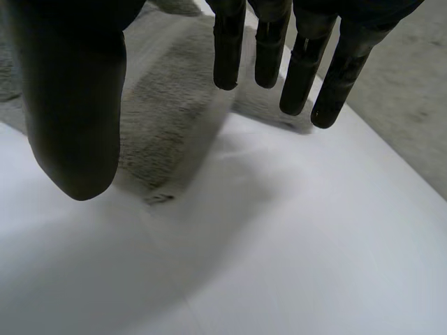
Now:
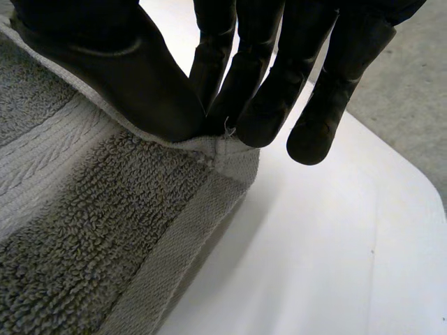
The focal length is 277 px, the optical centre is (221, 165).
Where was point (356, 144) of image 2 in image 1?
out of view
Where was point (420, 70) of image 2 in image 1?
out of view
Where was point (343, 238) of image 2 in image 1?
out of view
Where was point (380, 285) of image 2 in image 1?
out of view
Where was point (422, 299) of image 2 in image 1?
out of view
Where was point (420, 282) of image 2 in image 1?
out of view
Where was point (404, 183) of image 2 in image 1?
out of view
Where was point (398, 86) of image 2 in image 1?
out of view
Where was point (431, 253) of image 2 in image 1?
out of view
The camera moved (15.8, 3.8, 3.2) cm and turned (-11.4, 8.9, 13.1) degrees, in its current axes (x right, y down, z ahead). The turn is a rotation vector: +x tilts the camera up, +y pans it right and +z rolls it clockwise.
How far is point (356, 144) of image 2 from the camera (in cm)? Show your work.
Match in image 1: out of view, so can't triangulate
Depth by eye ~ 40.7 cm
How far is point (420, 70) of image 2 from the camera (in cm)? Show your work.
Match in image 1: out of view, so can't triangulate
Depth by eye ~ 42.4 cm
